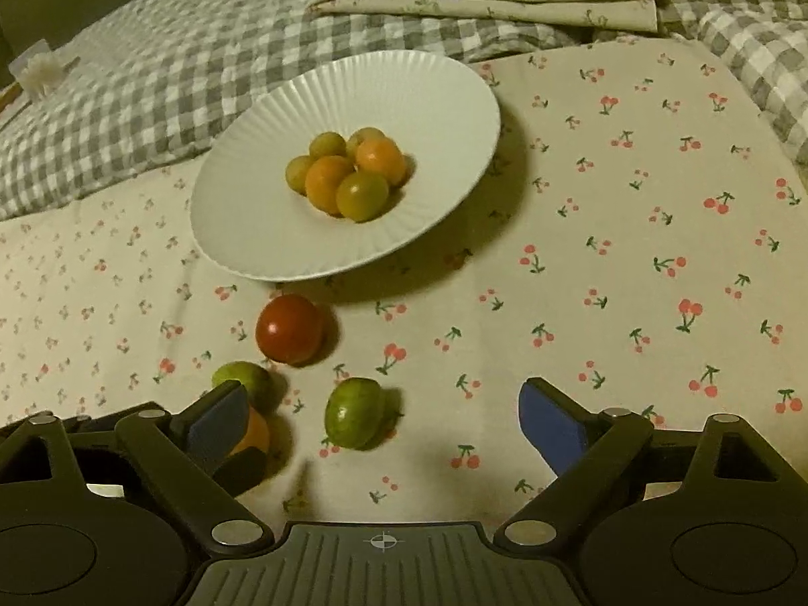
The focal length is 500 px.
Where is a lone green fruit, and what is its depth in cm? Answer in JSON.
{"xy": [355, 413], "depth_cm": 22.0}
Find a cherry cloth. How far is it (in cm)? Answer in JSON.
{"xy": [618, 232], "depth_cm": 25.0}
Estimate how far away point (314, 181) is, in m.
0.305
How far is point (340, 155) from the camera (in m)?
0.339
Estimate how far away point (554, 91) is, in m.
0.320
